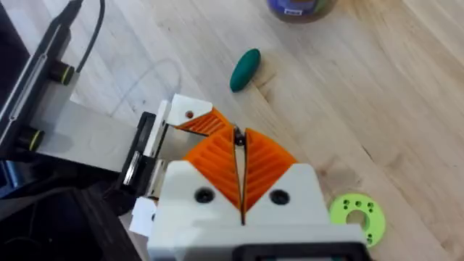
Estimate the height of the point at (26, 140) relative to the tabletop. approximately 12.0 in
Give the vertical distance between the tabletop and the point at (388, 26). approximately 0.0 in
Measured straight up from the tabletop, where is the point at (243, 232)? approximately 16.6 in
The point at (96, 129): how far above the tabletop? approximately 9.6 in
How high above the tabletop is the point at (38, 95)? approximately 11.8 in
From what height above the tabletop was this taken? approximately 19.8 in
